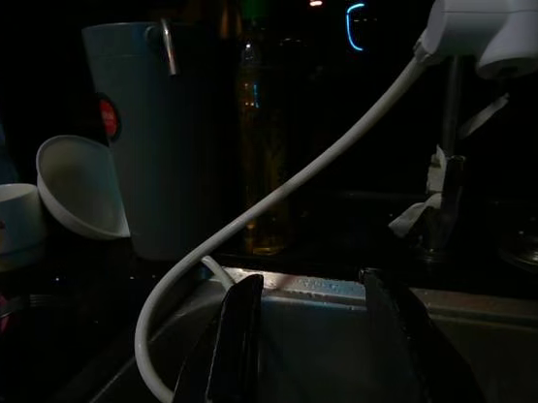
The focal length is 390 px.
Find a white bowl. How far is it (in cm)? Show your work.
Position in the image: (77, 181)
Edges: (66, 136), (90, 237)
Size in pixels = sqrt((90 - 66)^2 + (237 - 136)^2) = 104 px
Physical size ≈ 13.0 cm
Distance from the camera = focal length * physical size / size in pixels = 390 * 13.0 / 104 = 48.8 cm
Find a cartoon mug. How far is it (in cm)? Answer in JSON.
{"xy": [8, 222], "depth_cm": 40.5}
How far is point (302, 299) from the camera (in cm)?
41.4
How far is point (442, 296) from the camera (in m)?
0.38
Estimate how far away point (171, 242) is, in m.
0.43
